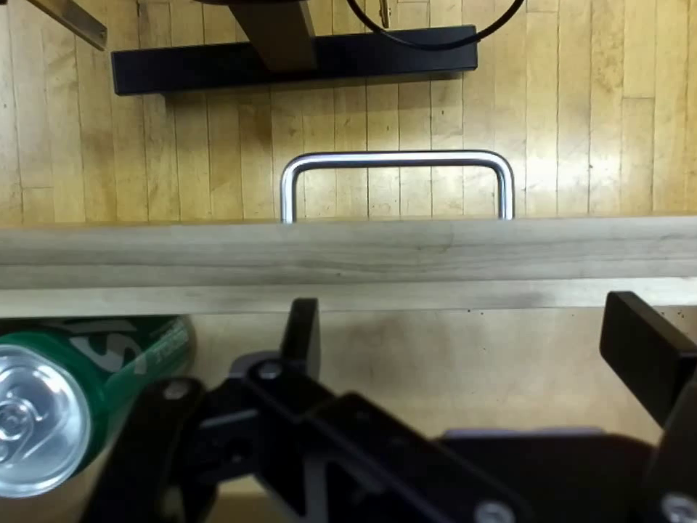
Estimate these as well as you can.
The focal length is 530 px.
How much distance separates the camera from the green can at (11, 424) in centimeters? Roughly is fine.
Maybe 17cm.
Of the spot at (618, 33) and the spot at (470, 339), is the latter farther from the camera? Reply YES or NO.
NO.
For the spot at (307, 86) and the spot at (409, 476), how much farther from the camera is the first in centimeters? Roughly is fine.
Roughly 86cm farther from the camera.
